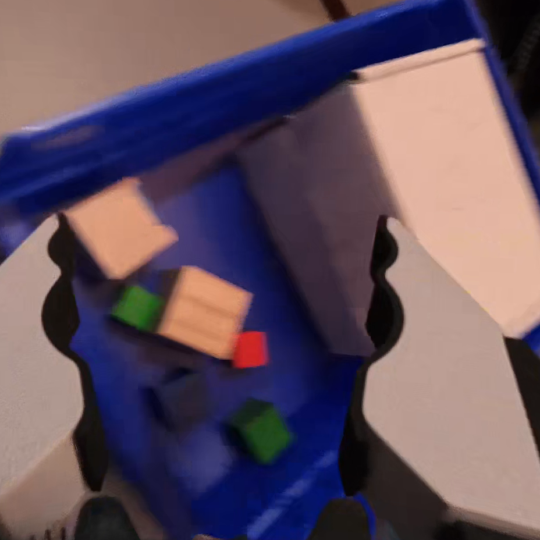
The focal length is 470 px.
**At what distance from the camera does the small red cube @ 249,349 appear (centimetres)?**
~27.8 cm

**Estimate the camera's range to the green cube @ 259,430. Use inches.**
~10.7 in

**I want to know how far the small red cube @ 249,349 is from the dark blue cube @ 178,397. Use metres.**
~0.053 m

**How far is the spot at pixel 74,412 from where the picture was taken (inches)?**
~2.8 in

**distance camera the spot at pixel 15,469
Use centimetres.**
~6.1 cm

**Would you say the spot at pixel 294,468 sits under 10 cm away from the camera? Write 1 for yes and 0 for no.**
0

